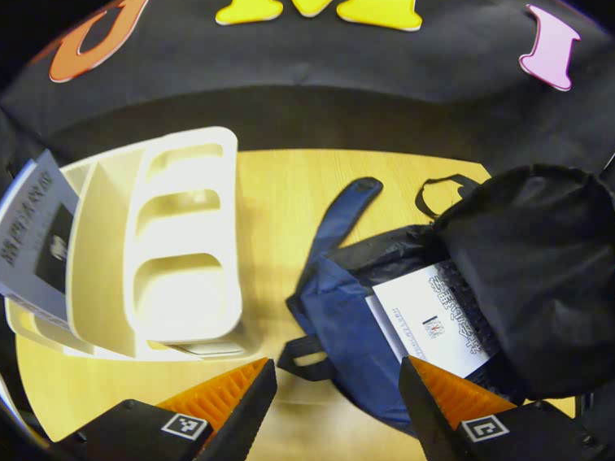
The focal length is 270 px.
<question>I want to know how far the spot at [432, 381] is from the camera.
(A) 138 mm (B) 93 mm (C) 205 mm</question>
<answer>B</answer>
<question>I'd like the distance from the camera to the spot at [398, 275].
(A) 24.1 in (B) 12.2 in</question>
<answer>B</answer>
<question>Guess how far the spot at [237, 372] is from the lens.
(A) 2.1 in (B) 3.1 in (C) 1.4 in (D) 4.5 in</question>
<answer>D</answer>
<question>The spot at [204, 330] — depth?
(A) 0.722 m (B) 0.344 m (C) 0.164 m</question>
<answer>C</answer>
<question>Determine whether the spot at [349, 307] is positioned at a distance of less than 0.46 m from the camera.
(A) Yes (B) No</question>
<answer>A</answer>
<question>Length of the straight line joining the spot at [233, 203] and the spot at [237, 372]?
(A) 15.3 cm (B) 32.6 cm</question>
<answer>A</answer>
